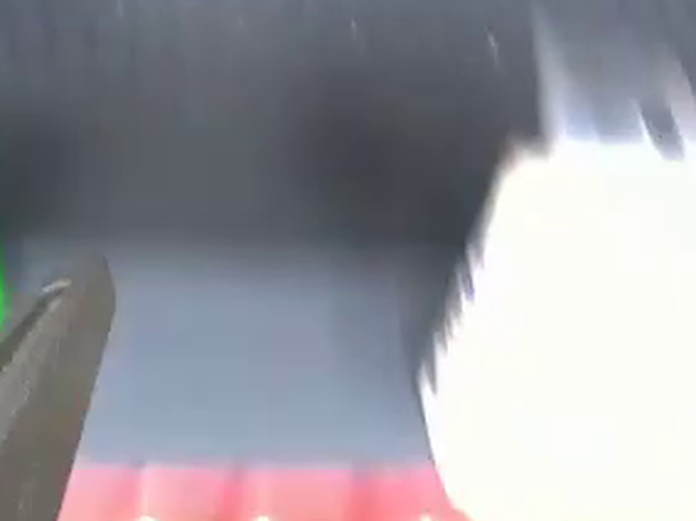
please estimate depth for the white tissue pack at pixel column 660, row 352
about 0.285 m
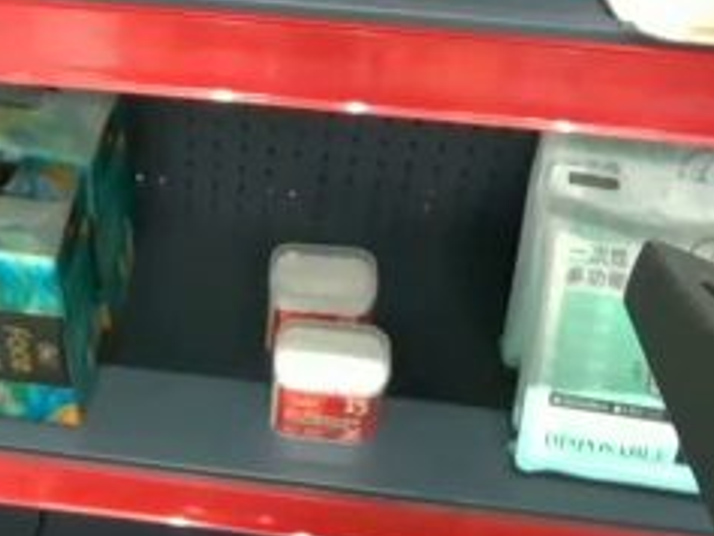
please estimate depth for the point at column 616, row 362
about 0.761 m
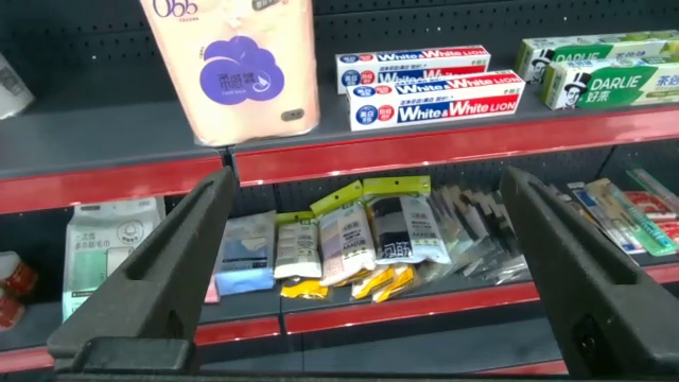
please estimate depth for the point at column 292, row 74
about 0.371 m
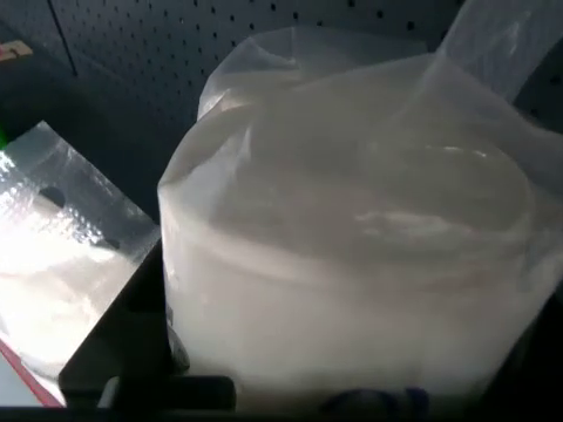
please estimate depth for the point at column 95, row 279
about 0.217 m
